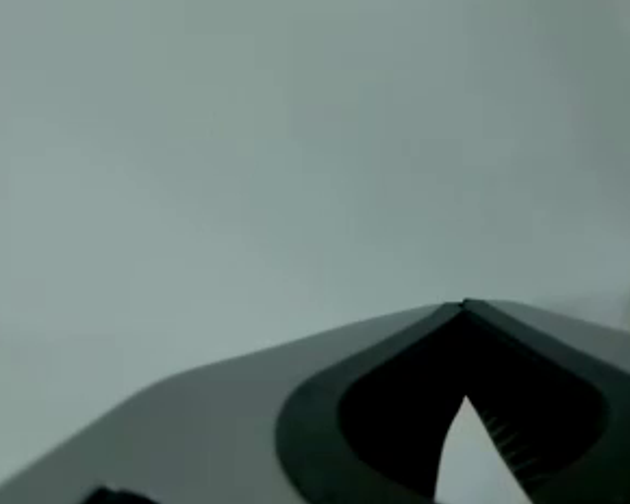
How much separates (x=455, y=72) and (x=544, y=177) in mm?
149

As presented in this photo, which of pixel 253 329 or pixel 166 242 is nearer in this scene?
pixel 166 242

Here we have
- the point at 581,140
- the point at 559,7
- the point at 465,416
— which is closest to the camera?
the point at 559,7

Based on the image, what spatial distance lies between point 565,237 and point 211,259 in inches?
13.41

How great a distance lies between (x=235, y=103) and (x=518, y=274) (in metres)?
0.29

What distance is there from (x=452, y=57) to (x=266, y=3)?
0.411ft

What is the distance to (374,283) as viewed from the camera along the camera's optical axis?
0.799ft

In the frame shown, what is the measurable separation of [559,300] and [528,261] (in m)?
0.11

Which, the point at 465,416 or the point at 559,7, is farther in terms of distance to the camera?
the point at 465,416

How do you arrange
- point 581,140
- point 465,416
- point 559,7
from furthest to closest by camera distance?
point 465,416
point 581,140
point 559,7

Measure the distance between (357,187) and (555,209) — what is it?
22.1cm

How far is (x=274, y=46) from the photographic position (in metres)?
0.16

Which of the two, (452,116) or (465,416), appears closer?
(452,116)

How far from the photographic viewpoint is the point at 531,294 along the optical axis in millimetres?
314

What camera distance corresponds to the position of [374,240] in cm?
22.8

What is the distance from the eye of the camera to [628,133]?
0.27 metres

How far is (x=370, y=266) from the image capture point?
236mm

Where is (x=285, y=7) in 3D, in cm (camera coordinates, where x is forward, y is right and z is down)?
(15.0, -2.6, -12.3)

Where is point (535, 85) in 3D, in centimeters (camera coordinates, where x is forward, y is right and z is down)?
(20.3, 17.5, -13.3)

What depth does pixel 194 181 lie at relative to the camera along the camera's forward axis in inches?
7.22

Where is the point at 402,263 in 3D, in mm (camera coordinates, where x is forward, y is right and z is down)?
(244, 62, 10)

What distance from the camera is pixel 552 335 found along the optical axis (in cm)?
7.3

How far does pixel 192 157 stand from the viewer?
0.18m
